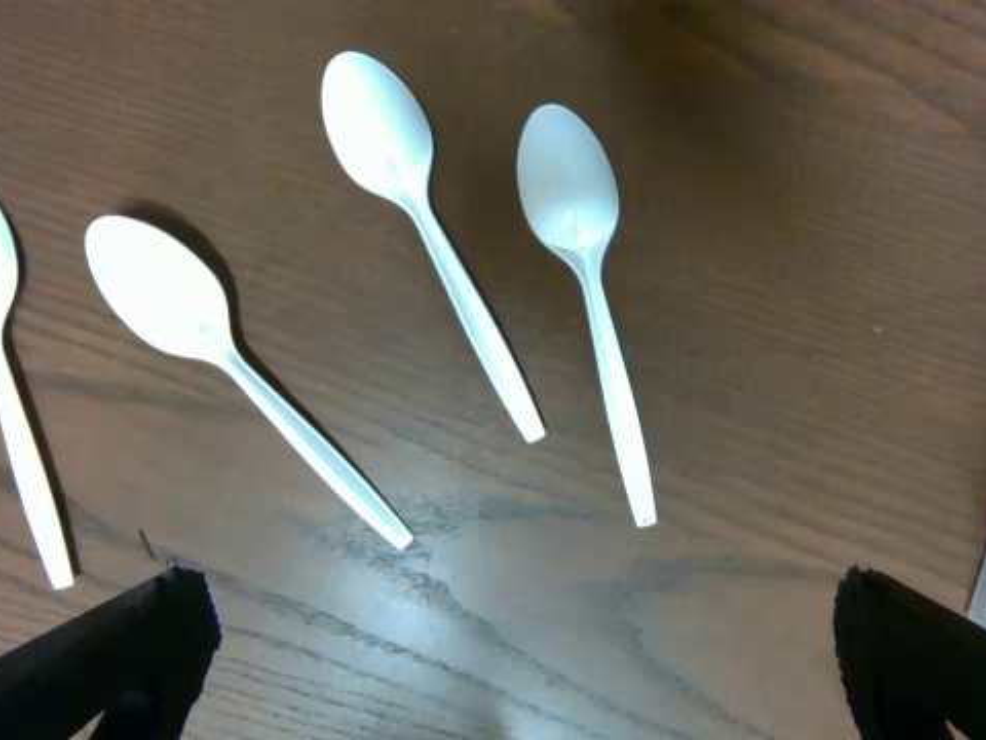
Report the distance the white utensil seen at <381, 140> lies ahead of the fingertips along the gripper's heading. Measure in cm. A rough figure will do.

20 cm

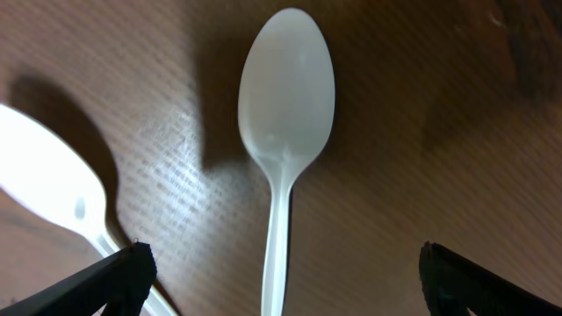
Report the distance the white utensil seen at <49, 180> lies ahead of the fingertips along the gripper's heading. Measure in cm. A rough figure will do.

3 cm

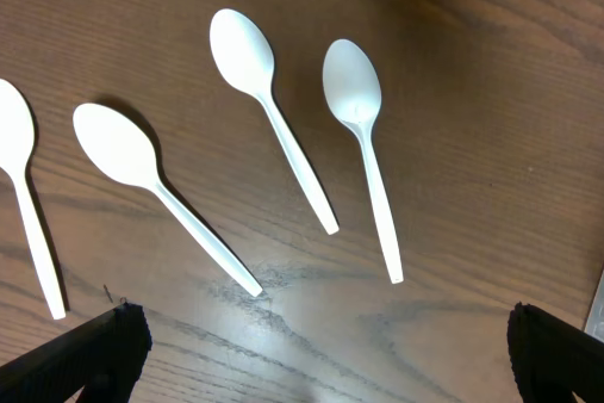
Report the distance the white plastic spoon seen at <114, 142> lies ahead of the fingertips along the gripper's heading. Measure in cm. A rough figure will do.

17 cm

